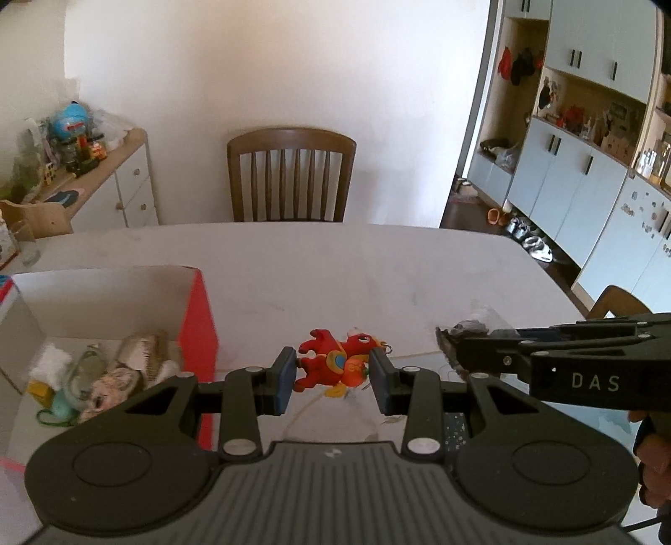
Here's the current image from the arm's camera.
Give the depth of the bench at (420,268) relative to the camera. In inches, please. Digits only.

19.4

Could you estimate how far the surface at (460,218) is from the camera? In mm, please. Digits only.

2408

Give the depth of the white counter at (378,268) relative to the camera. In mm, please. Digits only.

482

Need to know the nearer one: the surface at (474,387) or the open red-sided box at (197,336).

surface at (474,387)

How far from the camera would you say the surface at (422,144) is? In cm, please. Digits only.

118.0

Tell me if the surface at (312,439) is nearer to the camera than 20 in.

yes

